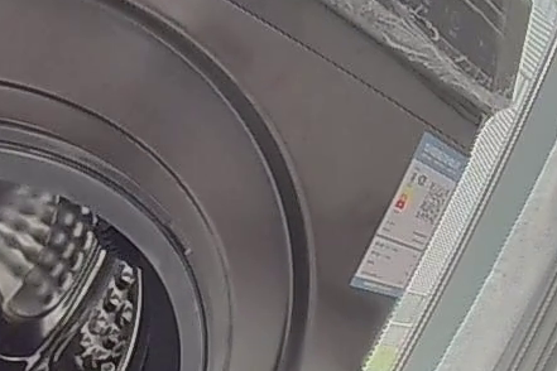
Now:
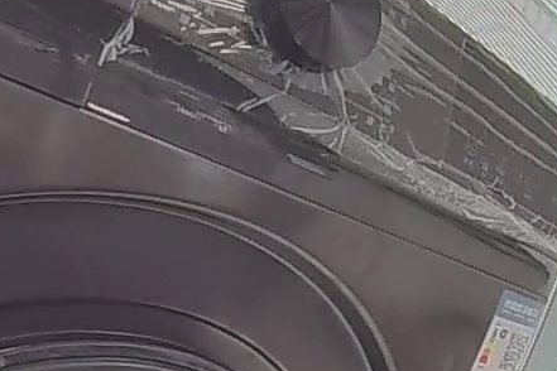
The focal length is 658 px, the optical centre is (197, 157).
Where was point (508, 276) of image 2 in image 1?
[428, 117]
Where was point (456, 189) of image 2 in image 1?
[376, 9]
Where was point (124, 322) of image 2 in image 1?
[14, 104]
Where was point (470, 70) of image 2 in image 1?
out of view
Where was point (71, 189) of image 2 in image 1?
out of view
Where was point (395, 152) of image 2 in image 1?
out of view
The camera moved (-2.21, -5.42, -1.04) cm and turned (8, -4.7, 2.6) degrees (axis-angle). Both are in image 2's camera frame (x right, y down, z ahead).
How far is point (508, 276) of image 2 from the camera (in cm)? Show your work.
In image 1: (428, 117)
Lens distortion: too large to triangulate
Depth by eye ≈ 40.2 cm
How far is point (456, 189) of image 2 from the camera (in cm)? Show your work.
In image 1: (376, 9)
Lens distortion: too large to triangulate
Depth by eye ≈ 34.8 cm
